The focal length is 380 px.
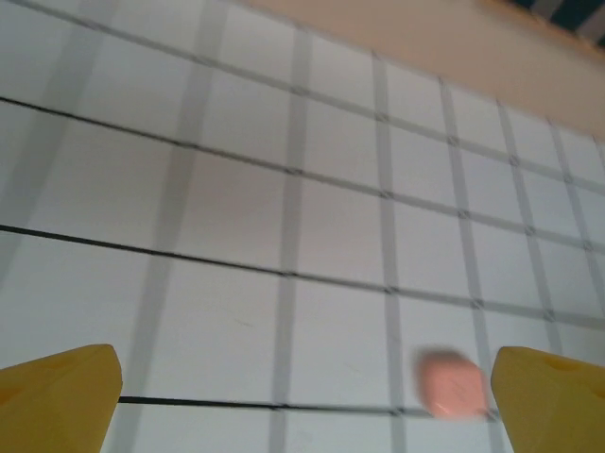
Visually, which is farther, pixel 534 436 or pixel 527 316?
pixel 527 316

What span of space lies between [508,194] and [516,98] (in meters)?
0.160

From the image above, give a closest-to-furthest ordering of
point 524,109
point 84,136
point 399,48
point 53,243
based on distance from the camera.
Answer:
point 53,243 → point 84,136 → point 399,48 → point 524,109

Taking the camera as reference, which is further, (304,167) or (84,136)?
(304,167)

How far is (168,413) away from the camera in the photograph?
243mm

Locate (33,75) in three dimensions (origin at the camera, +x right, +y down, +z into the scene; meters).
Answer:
(-0.214, -0.123, 0.297)

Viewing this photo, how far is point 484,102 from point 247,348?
1.492 ft

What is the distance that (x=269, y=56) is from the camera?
397 mm

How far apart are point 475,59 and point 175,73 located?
360 millimetres

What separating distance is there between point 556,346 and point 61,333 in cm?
44.9

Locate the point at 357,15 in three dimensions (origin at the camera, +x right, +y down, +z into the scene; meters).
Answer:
(0.064, -0.240, 0.417)

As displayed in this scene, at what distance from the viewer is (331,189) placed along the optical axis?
0.359 meters

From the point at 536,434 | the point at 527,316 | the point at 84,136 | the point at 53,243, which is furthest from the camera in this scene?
the point at 527,316

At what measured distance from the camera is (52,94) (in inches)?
11.68

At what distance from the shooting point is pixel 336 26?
43.2 centimetres

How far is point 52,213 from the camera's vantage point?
26.4cm

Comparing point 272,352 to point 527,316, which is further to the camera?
point 527,316

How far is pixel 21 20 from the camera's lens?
31.1 cm

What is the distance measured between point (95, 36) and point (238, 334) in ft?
0.955

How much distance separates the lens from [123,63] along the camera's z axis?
0.330m

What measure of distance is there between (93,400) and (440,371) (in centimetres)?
30.0

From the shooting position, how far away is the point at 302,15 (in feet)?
1.380

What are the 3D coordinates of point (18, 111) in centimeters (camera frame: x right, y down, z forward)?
(-21.5, -8.9, 28.2)
